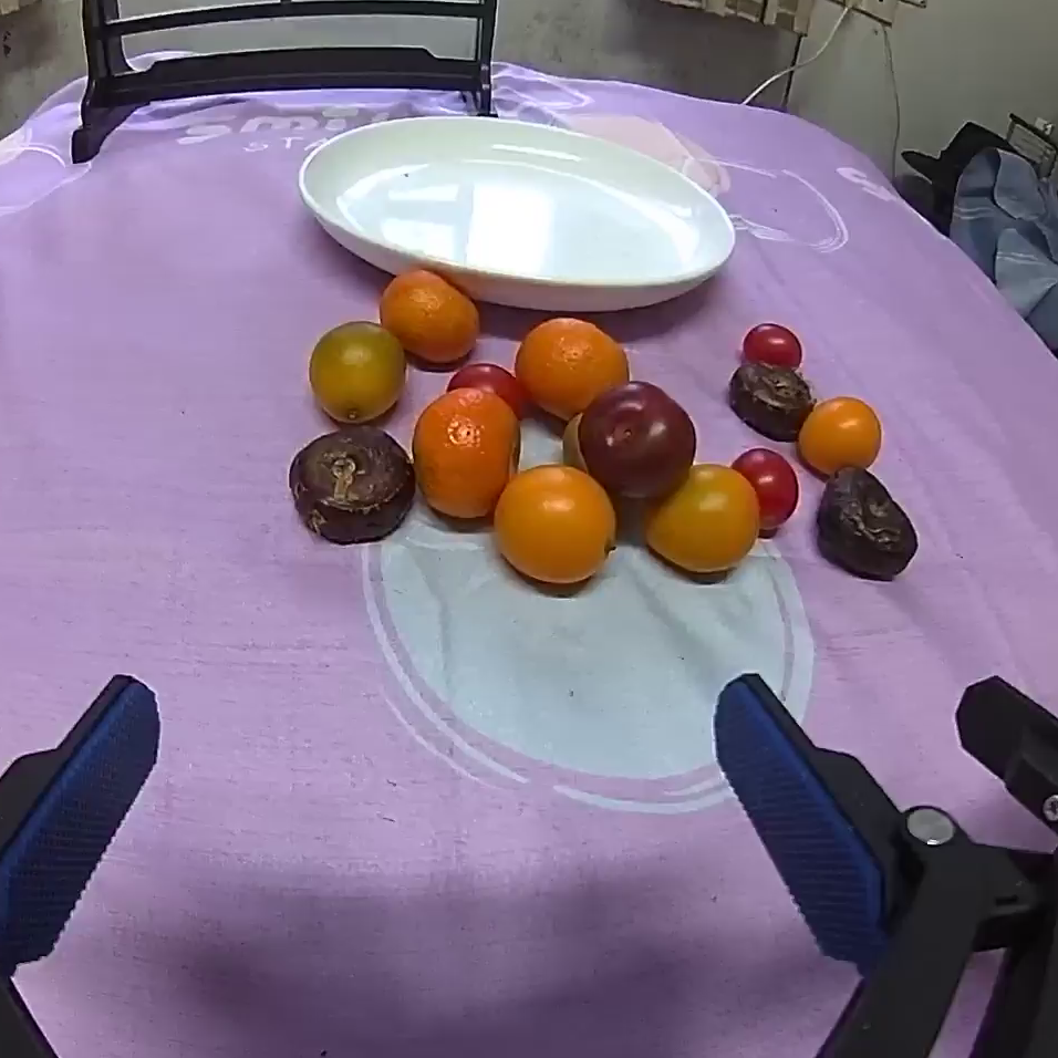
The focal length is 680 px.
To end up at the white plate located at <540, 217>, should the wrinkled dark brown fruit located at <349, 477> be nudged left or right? Right
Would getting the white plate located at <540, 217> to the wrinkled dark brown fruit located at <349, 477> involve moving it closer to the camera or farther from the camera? Closer
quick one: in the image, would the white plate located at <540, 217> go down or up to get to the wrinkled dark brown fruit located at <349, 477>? Down
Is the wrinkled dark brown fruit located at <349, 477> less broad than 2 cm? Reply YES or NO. NO
